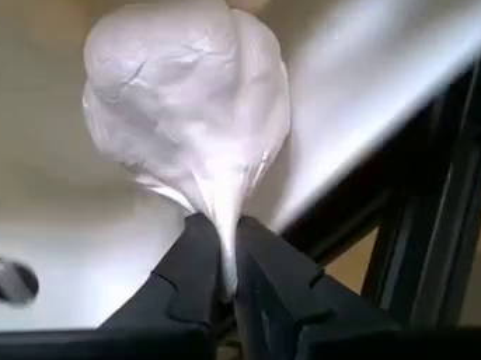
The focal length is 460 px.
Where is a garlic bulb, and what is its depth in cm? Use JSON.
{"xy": [184, 94], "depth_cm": 10.1}
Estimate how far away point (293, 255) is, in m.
0.081
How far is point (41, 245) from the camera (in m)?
0.164
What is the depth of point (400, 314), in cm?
13.1
